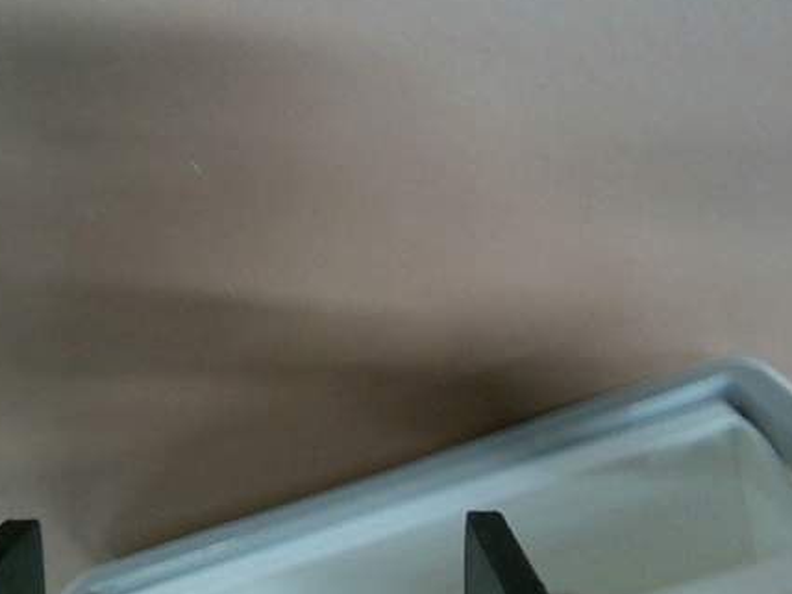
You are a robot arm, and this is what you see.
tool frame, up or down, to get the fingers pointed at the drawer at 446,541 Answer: down
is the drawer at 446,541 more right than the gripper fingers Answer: yes
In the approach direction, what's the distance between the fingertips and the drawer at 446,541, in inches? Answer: 3.7 in
